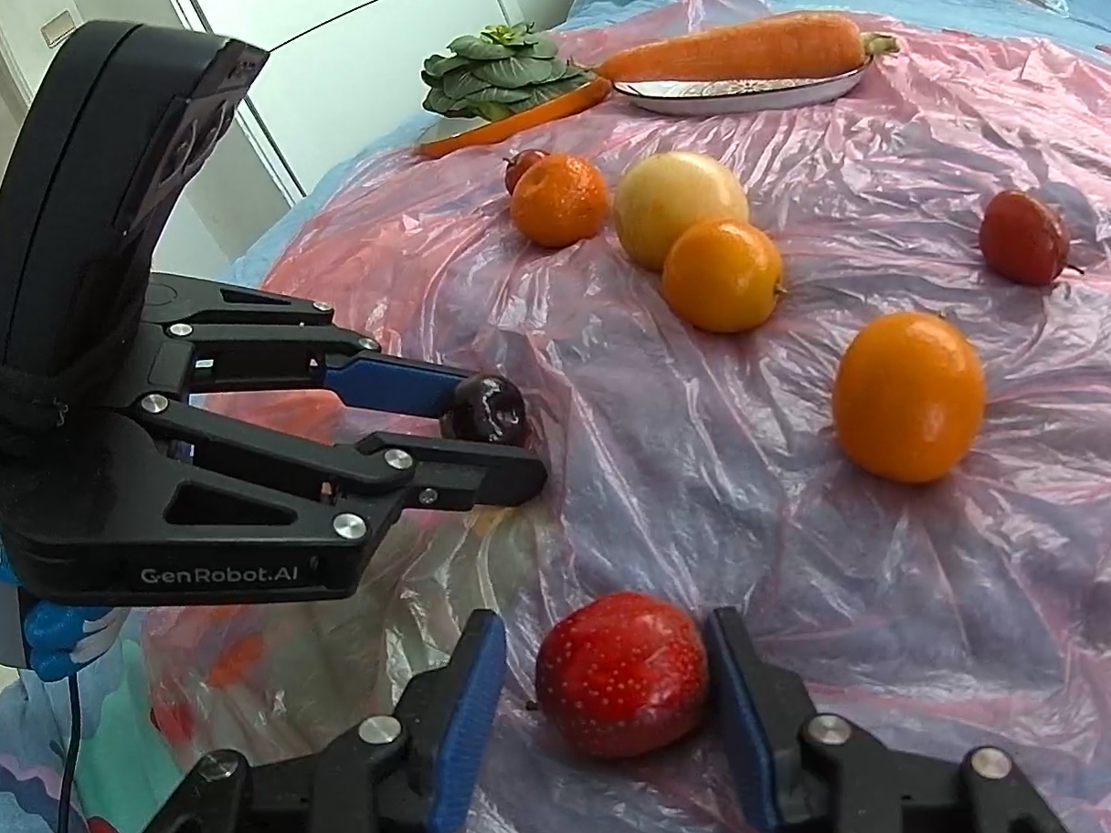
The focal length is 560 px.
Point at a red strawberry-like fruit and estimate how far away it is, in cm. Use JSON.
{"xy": [622, 673], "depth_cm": 9.7}
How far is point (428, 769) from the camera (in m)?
0.071
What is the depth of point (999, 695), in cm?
8.4
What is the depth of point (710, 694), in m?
0.103
